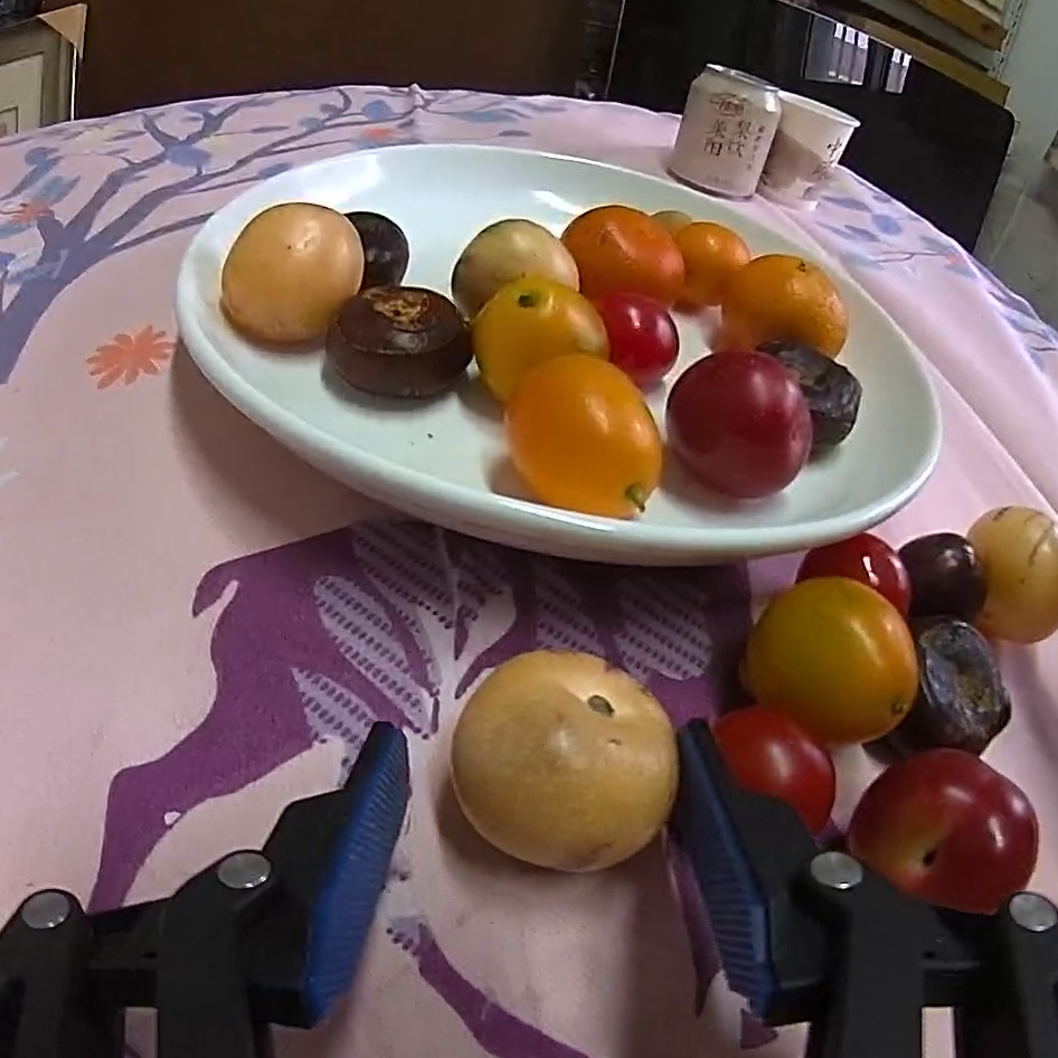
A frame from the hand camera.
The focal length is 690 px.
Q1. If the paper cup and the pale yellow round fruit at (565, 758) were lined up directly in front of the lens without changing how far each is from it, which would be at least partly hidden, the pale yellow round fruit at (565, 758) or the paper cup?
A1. the paper cup

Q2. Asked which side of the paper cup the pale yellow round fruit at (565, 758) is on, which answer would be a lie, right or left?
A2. right

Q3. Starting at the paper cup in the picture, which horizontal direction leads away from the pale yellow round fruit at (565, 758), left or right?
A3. right

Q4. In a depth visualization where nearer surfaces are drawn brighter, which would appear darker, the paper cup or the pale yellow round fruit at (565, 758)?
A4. the paper cup

